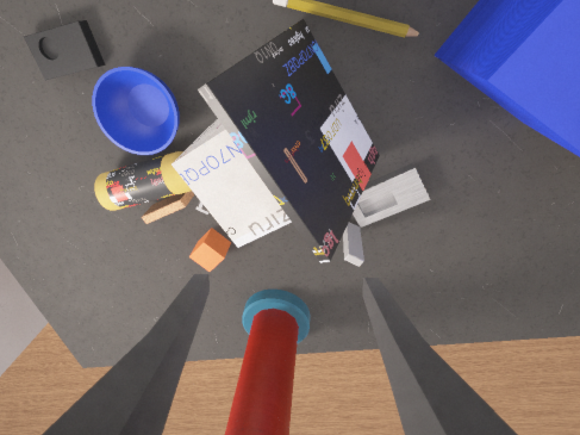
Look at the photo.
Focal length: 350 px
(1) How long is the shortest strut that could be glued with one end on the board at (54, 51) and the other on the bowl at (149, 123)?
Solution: about 1.8 centimeters
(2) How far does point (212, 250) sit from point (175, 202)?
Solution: about 7.1 centimeters
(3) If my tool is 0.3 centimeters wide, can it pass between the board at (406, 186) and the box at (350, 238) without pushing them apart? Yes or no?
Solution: yes
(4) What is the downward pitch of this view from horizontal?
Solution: about 57 degrees
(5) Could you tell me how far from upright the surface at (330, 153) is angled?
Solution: about 23 degrees
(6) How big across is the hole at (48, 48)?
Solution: about 2.1 centimeters
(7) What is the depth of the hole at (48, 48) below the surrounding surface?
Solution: about 0.5 centimeters
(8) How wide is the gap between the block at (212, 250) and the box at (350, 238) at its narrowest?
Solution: about 13.7 centimeters
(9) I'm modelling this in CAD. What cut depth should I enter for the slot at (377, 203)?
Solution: about 0.8 centimeters
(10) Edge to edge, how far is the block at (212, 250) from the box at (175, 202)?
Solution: about 4.7 centimeters
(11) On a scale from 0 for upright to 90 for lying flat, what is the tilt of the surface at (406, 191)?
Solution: about 90 degrees
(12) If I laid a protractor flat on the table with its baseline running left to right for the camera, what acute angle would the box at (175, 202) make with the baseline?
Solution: about 27 degrees
